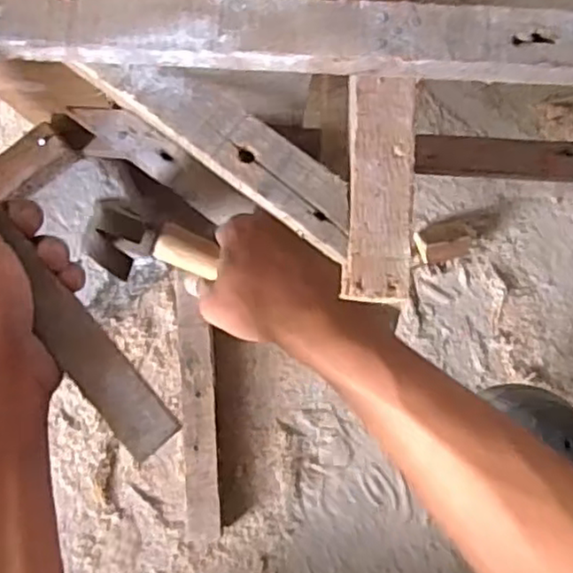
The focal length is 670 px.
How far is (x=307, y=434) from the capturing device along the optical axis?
1.944ft

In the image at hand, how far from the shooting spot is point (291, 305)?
37.8cm

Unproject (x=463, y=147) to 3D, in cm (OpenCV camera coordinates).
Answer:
(13.9, -11.2, 52.6)

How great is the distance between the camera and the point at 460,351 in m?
0.602

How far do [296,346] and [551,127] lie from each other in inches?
15.27

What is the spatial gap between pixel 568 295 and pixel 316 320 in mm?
334

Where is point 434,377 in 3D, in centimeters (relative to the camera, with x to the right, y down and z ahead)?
(7.6, 4.5, 35.2)

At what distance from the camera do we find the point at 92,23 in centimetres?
30.5

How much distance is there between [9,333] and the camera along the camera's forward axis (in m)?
0.307

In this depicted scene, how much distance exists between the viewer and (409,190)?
330 mm

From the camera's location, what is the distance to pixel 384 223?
12.92 inches

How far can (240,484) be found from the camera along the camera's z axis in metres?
0.585

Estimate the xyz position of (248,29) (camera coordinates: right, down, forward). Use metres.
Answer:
(-0.018, -0.124, 0.311)

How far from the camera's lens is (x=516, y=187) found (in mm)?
616
